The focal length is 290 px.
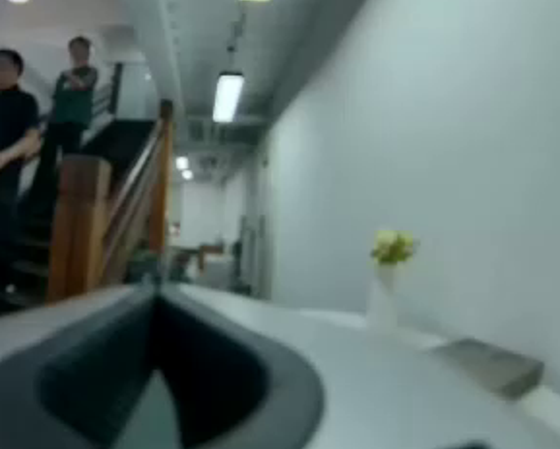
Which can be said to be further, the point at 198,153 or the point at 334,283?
the point at 198,153

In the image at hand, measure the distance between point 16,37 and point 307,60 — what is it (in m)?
3.00

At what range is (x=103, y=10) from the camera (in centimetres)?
213.8

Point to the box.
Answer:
(495, 368)

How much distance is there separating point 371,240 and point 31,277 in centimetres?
213.1

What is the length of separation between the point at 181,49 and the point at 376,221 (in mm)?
2219

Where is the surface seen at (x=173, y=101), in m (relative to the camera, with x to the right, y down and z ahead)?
(-1.209, -1.457, 3.113)

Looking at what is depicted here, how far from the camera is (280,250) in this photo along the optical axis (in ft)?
10.88

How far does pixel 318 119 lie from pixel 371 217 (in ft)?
3.33

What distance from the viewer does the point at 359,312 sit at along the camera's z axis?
159.2 centimetres

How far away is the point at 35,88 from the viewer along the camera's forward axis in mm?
2143

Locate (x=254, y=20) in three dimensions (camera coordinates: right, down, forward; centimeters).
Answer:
(-8.8, -160.1, 200.4)

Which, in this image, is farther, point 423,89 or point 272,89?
point 272,89

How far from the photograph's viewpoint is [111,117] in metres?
4.40

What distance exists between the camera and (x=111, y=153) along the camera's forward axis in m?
3.75

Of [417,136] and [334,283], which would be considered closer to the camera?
[417,136]

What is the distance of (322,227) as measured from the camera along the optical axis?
217.3 cm

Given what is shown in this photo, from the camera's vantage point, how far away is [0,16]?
1333 mm
